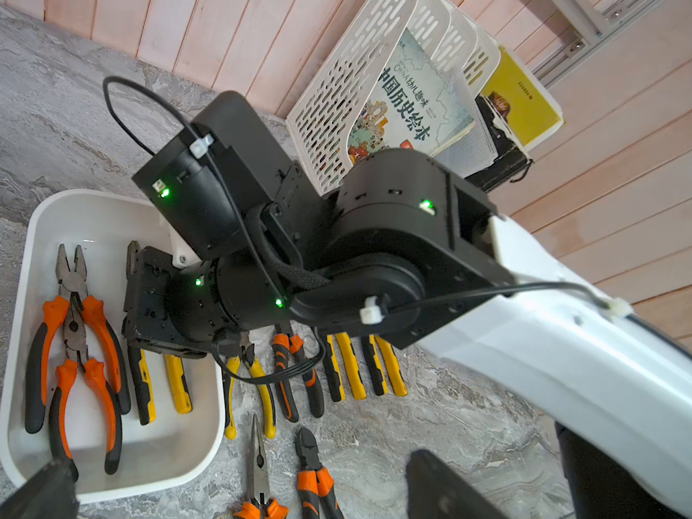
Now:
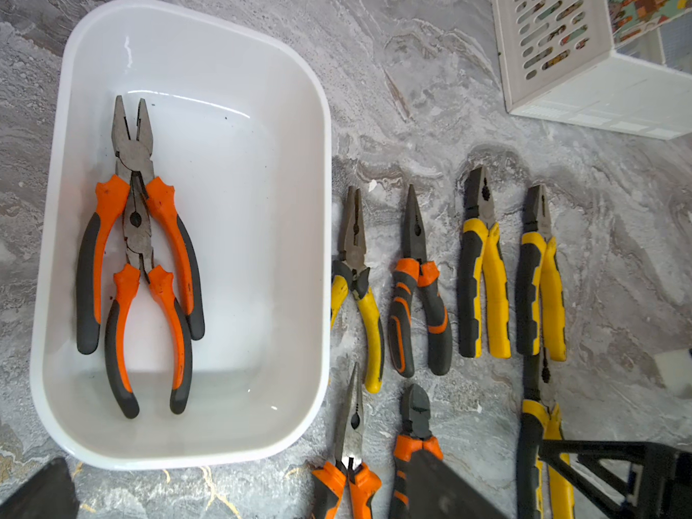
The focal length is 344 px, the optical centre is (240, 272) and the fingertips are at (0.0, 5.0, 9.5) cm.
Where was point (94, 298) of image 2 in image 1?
[41, 387]
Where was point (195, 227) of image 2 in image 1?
[120, 328]
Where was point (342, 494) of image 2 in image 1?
out of view
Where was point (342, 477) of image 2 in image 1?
[256, 511]
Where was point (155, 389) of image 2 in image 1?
[91, 460]
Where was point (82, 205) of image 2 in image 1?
[33, 320]
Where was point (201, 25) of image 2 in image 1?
[120, 201]
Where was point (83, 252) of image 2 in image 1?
[32, 353]
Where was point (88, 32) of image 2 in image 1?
[45, 210]
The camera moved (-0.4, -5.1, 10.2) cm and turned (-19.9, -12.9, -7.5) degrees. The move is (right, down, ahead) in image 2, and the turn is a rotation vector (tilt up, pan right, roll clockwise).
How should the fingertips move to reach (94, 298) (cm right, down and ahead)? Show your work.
Same point in image 1: (41, 387)
Lens distortion: small, but non-square pixels can throw off triangulation
Depth by eye ≈ 21.5 cm
Right of the camera = (x − centre x) × depth / focal length = (94 − 240) × 21.5 / 344 = -9.1 cm
Down from the camera = (y − centre y) × depth / focal length = (298 − 272) × 21.5 / 344 = 1.6 cm
Offset = (right, down, depth) − fingertips = (-9.1, 1.6, 21.5) − (0.0, 5.0, 9.5) = (-9.1, -3.4, 12.0) cm
Between the fingers? no
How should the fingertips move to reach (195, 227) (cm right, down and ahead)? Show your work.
Same point in image 1: (120, 328)
Lens distortion: small, but non-square pixels can throw off triangulation
Depth by eye ≈ 26.0 cm
Right of the camera ≈ -3.4 cm
Down from the camera ≈ -3.2 cm
Offset = (right, down, depth) − fingertips = (-3.4, -3.2, 26.0) − (0.0, 5.0, 9.5) = (-3.4, -8.2, 16.5) cm
Between the fingers? no
